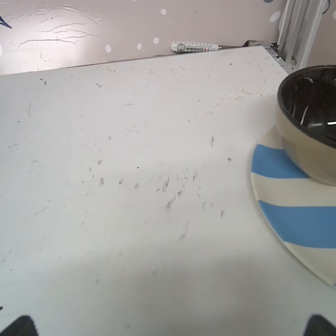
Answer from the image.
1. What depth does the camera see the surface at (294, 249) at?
Depth: 18.8 centimetres.
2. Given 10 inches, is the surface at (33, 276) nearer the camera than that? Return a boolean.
true
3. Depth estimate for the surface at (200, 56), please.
Estimated at 41.1 centimetres.
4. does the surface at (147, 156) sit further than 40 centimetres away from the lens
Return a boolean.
false
